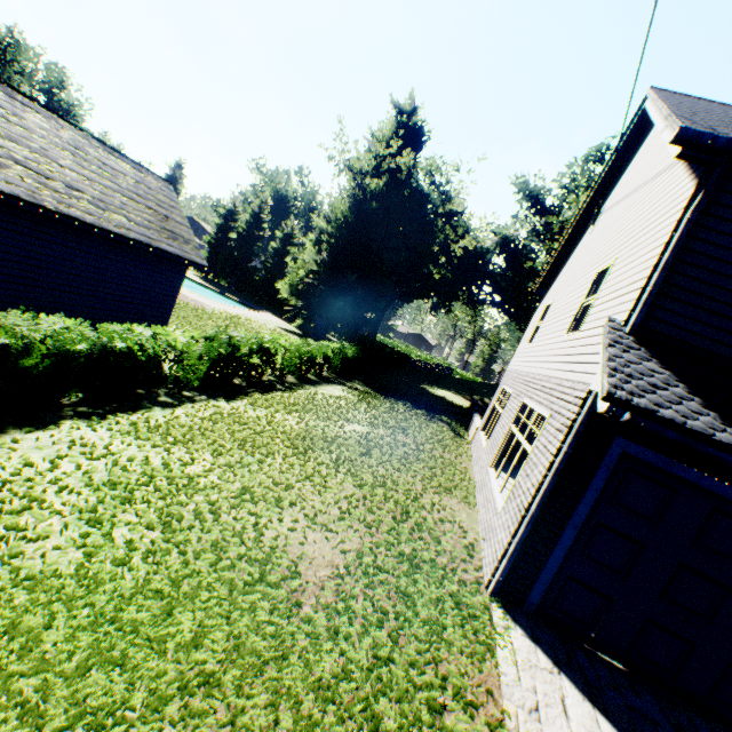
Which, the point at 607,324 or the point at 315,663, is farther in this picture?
the point at 607,324

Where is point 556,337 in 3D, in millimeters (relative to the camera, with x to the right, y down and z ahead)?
(4618, -679, 8875)

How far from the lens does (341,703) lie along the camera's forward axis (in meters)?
3.35

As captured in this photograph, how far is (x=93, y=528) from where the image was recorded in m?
4.49

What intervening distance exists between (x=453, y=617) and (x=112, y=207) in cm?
1263

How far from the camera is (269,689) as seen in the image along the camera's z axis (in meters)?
3.31

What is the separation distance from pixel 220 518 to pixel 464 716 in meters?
3.81

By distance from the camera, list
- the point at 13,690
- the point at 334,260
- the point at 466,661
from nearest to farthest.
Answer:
the point at 13,690
the point at 466,661
the point at 334,260

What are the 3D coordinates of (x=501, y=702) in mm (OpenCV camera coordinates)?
(1439, 3575, 3885)

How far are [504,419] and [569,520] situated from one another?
206 inches

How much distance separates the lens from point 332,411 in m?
13.3

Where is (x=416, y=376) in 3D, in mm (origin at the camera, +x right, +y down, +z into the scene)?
(6193, 1322, 44531)

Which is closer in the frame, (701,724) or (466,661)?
(466,661)

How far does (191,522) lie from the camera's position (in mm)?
5145

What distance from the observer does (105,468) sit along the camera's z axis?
5715 millimetres

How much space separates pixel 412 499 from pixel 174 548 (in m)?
4.48

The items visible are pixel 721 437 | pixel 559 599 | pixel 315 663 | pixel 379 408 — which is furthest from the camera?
pixel 379 408

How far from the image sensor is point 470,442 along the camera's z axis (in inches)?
610

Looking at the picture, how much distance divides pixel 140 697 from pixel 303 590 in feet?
6.24

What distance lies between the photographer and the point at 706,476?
4961mm

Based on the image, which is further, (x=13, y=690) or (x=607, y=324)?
(x=607, y=324)

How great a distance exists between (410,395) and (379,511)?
790 inches

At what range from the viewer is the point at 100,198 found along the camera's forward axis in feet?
33.0
